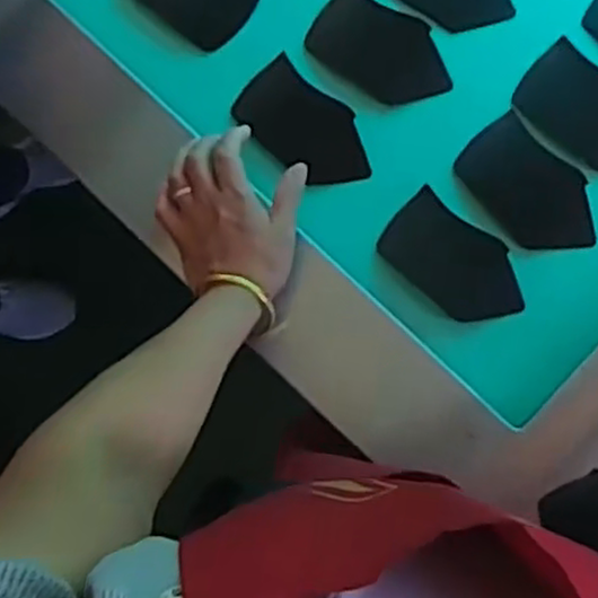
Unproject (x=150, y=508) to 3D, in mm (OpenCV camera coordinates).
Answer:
(-85, 121, 474)

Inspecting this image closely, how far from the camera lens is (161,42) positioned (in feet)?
2.384

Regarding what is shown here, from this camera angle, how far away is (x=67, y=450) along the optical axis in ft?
1.426

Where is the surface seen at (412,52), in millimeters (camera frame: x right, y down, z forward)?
(96, -208, 684)

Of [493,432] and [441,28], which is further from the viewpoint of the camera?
[441,28]

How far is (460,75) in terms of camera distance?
690 millimetres

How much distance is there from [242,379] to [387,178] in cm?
25.8

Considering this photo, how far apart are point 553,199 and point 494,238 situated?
0.059 meters

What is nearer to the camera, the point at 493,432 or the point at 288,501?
the point at 288,501

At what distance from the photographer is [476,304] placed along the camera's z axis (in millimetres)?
650

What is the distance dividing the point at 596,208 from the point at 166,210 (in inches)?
13.63

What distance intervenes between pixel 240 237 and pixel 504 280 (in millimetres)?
214

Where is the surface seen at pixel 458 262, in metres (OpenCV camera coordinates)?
(0.132, -0.030, 0.656)

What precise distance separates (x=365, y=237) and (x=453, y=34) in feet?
0.643

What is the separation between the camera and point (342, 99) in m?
0.697

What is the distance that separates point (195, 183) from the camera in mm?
643

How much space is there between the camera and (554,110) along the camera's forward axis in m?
0.667

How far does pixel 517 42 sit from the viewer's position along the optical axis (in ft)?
2.243

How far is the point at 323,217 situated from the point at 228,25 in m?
0.191

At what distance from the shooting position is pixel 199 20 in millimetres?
726

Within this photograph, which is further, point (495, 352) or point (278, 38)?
point (278, 38)

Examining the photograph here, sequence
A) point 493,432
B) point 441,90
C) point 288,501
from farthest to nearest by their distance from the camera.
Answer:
point 441,90 → point 493,432 → point 288,501

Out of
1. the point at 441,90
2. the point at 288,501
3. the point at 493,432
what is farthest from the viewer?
the point at 441,90
